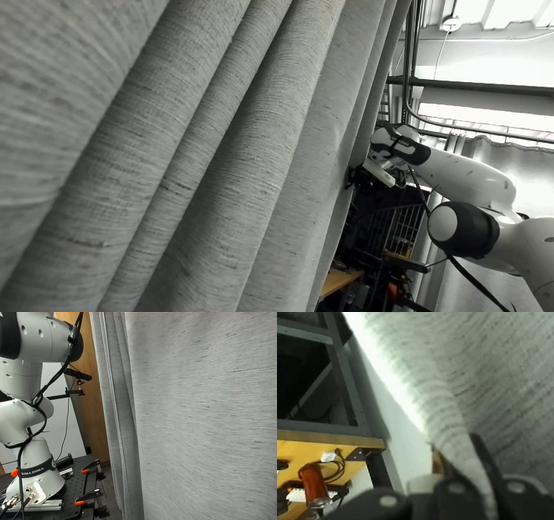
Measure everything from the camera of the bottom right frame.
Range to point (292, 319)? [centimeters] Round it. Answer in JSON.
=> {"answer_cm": 222}
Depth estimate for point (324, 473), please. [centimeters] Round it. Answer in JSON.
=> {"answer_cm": 203}
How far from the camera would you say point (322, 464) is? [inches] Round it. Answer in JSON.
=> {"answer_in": 77}
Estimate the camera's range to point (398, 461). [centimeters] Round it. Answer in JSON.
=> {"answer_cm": 199}
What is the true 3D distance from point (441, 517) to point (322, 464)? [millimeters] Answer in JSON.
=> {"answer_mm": 1882}
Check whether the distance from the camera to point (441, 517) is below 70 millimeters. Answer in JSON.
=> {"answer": false}
